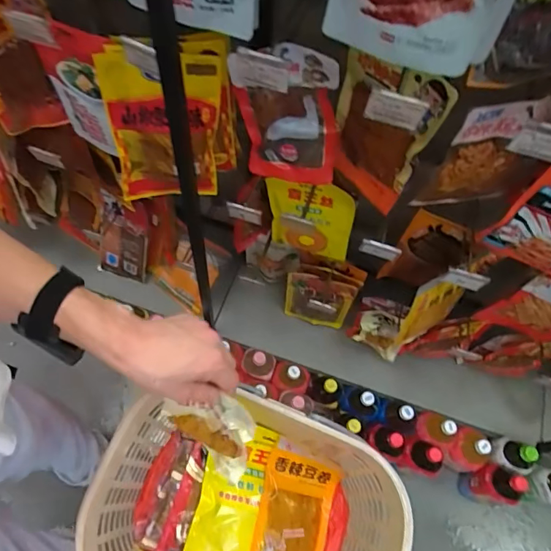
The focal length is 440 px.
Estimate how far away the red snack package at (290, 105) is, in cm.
67.0
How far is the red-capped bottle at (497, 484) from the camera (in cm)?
107.7
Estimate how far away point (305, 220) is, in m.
0.892
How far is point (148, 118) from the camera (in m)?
0.679
